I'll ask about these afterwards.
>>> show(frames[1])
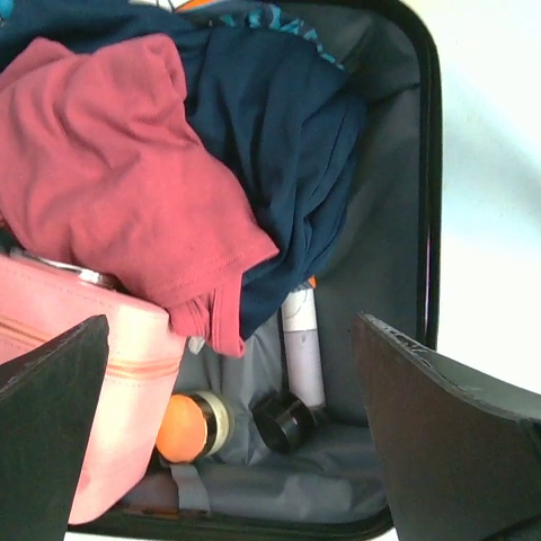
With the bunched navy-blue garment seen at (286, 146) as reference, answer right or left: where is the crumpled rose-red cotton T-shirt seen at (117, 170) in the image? Left.
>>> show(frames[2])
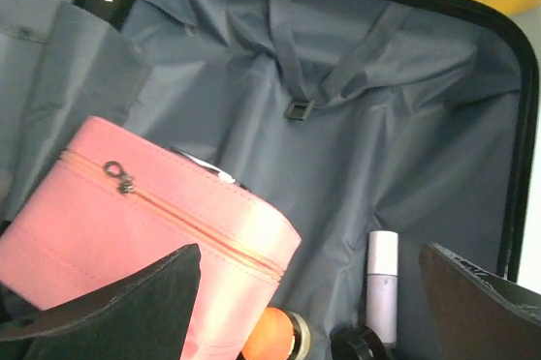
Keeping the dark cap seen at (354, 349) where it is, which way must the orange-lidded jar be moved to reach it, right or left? Right.
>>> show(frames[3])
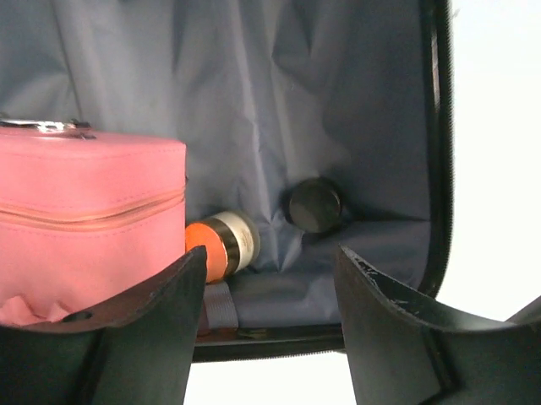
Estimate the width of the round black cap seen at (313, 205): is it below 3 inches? Yes.
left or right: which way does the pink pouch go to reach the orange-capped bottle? Right.
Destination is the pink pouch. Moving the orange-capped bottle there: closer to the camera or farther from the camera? Closer.
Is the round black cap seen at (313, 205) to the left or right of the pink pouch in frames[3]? Right.
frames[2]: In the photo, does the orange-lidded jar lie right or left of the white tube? Left.
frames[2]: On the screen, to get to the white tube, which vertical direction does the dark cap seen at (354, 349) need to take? Up.
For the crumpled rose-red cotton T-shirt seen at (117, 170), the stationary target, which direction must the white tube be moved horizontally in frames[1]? Left.
